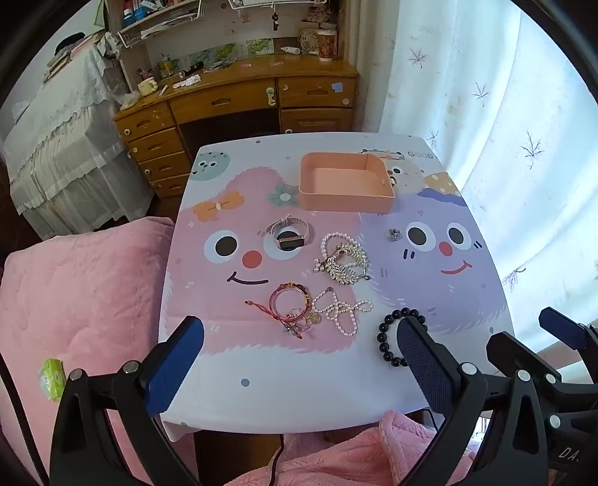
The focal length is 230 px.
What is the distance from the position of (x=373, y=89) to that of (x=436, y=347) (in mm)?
885

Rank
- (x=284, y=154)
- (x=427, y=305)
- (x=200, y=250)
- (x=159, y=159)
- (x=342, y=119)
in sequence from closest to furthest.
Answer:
(x=427, y=305) → (x=200, y=250) → (x=284, y=154) → (x=342, y=119) → (x=159, y=159)

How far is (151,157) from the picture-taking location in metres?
0.992

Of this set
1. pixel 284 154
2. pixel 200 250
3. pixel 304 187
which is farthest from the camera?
pixel 284 154

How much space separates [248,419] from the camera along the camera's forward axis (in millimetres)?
264

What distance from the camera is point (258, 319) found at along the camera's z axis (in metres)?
0.339

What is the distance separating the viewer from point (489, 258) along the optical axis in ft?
1.213

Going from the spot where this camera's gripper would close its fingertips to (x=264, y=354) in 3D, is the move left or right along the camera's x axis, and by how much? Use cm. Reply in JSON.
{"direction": "left", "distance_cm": 4.9}

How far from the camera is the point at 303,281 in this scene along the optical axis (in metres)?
0.367

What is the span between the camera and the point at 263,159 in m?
0.519

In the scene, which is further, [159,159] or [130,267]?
[159,159]

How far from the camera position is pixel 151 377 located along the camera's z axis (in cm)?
6.1

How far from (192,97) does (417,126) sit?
0.902 metres

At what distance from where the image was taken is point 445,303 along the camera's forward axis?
1.096ft

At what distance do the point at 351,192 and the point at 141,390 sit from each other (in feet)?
1.520

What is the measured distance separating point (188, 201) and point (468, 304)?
608 mm

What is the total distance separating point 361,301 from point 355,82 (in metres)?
0.914

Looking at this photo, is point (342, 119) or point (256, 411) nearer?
point (256, 411)

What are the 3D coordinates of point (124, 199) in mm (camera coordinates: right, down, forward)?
(-1023, -317, 1048)

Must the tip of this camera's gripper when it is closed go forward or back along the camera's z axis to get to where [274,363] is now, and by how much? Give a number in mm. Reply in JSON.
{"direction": "forward", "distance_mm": 175}

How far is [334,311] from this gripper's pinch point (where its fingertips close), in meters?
0.225

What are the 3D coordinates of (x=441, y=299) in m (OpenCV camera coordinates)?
(0.249, 0.079, 0.339)

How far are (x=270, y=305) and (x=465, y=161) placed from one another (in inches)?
21.36

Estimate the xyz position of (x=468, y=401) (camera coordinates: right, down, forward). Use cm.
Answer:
(5.5, 4.8, 4.7)

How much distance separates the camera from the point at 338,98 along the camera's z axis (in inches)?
32.82

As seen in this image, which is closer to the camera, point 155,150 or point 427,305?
point 427,305

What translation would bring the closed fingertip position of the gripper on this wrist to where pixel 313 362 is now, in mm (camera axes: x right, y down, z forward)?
(23, 121, 176)
